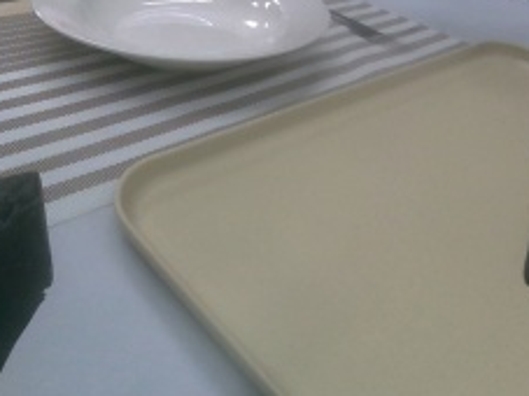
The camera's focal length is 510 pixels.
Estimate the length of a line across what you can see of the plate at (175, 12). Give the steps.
Physical span: about 20.4 cm
Edge pixels: (33, 2), (328, 24)
Span in pixels = sqrt((328 - 33)^2 + (24 - 2)^2) = 296 px
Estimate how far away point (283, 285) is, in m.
0.20
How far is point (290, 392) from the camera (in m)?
0.16
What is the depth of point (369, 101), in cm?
33.3
